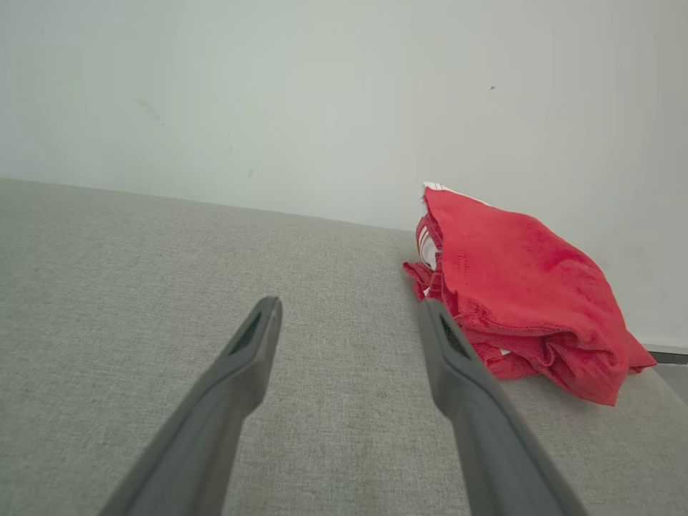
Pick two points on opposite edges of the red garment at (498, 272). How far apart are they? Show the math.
Real span ~ 19.5 cm
Endpoints: (425, 198), (616, 393)
Span in the image = sqrt((616 - 425)**2 + (393 - 198)**2) = 273 px
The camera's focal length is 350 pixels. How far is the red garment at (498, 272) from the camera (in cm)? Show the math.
Distance = focal length * real span / span in the image = 350 * 19.5 / 273 = 25.0 cm
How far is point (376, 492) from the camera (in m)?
0.176
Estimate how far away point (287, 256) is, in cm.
36.2
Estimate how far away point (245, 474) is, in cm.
17.6
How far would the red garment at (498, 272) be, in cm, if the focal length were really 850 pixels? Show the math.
Distance = focal length * real span / span in the image = 850 * 19.5 / 273 = 60.7 cm
